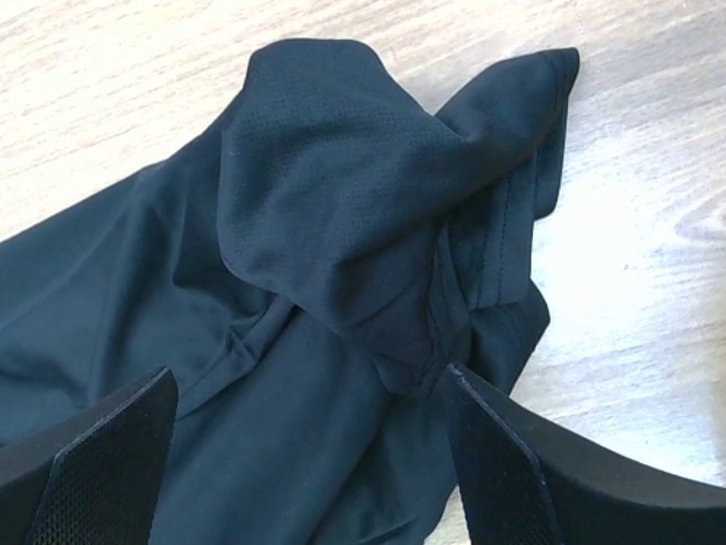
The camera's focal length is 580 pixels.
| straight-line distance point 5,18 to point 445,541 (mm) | 330 |
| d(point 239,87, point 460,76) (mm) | 98 |
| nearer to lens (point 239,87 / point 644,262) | point 644,262 |
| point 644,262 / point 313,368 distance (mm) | 138 |
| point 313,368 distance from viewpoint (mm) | 245 |
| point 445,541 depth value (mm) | 234 |
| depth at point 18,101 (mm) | 284 |
